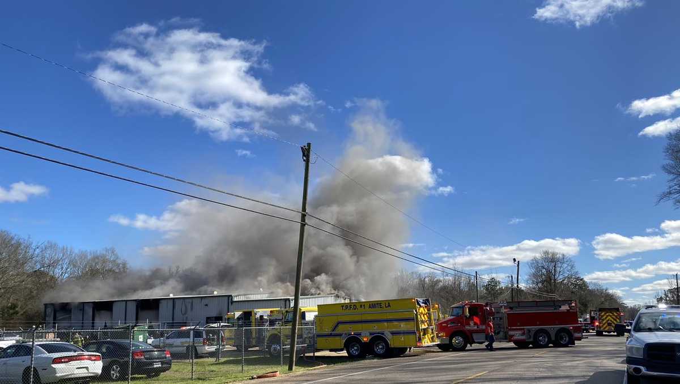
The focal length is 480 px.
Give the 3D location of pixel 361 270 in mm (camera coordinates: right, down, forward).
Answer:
(2951, 10617, 65312)

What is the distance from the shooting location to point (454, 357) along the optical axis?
20.8 m

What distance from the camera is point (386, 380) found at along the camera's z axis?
13.5m

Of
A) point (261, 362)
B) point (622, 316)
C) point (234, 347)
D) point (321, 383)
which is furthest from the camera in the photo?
point (622, 316)

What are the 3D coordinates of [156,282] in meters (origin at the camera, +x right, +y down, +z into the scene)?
(-27.86, 13.74, 73.38)

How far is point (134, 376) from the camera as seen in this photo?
1606 centimetres

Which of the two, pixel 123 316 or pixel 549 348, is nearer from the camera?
pixel 549 348

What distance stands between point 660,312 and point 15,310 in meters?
75.7

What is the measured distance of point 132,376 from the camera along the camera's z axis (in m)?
15.9

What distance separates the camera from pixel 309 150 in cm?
2136

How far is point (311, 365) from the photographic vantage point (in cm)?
2188

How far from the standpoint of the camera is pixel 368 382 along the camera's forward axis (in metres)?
13.3

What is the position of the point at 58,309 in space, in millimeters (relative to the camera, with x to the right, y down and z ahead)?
(-35292, 14749, 60562)

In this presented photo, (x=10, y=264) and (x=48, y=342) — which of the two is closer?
(x=48, y=342)

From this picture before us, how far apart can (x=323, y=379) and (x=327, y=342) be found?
9.09 m

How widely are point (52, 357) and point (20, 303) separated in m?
66.8

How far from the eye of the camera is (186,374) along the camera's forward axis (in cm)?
1812

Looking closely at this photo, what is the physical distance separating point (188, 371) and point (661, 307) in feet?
53.1

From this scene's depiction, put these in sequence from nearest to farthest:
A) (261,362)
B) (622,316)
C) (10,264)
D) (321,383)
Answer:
(321,383) → (261,362) → (622,316) → (10,264)

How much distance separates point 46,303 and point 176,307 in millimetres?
25505

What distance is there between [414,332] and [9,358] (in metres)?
15.2

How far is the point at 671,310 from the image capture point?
10.8m

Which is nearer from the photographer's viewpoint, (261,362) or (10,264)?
(261,362)
